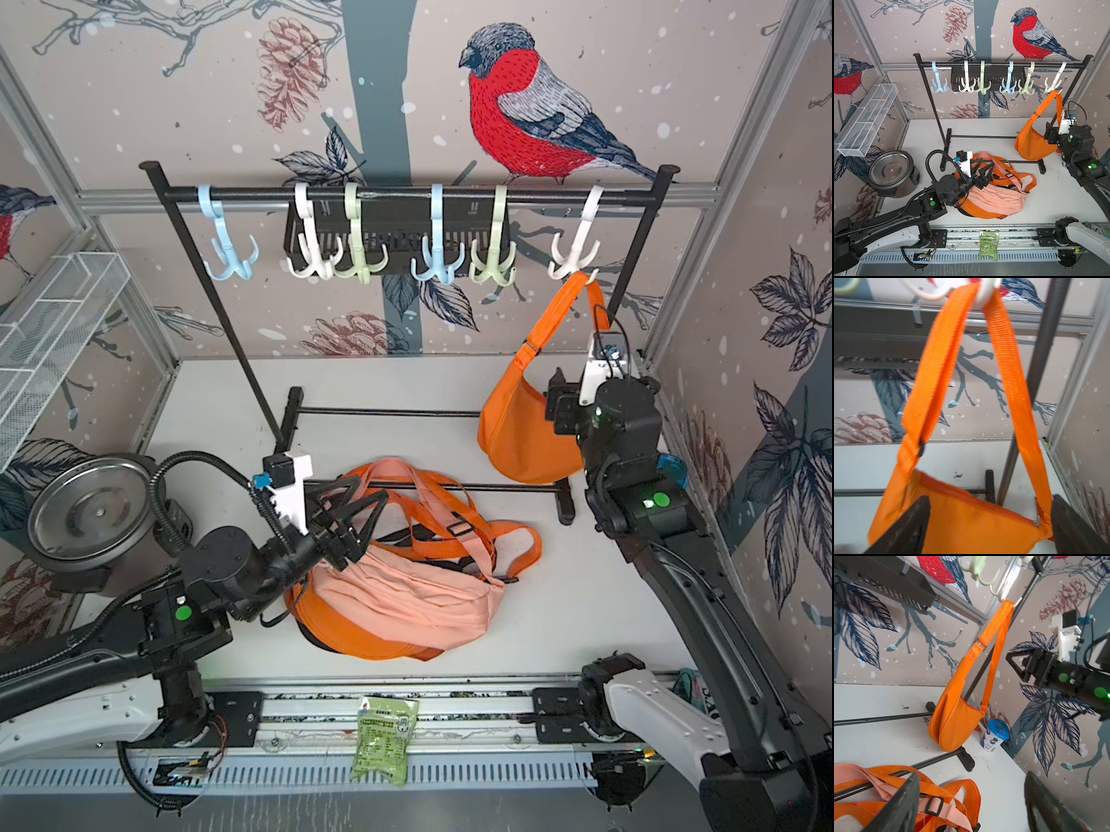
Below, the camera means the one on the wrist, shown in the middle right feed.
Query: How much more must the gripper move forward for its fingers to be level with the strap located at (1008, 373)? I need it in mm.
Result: 80 millimeters in the pointing direction.
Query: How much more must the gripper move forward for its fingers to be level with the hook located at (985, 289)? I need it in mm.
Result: 71 millimeters in the pointing direction.
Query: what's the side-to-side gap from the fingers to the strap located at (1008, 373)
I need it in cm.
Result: About 1.6 centimeters to the right, I think.
